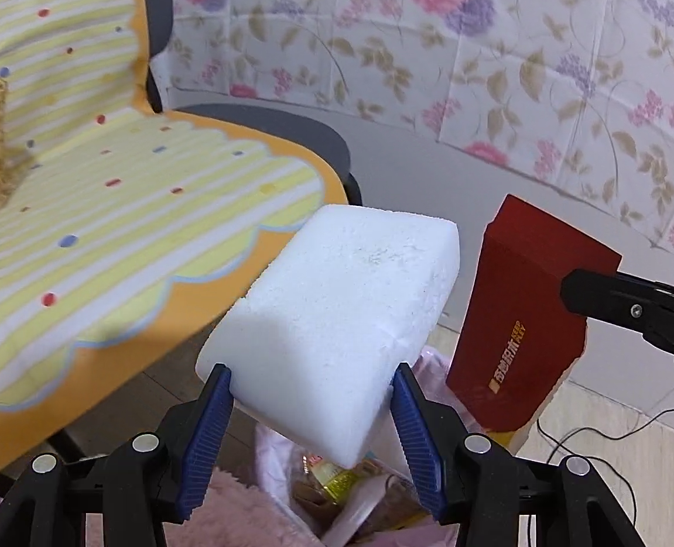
- In terms of distance from the camera, does pixel (93,370) exceed pixel (444,499)? Answer in JSON.
- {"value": true}
- Which one's further back, pixel (219,114) or pixel (127,345)? Answer in JSON.
- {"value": "pixel (219,114)"}
- Estimate the camera's range to pixel (0,322). Use cm. Answer in JSON.
- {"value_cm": 15.1}
- Is pixel (556,385) or pixel (427,436) the nearer one? Answer in JSON.
- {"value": "pixel (427,436)"}
- How far do you reckon pixel (127,345) is from pixel (219,114) in cm? Answer in JSON.
- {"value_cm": 33.6}
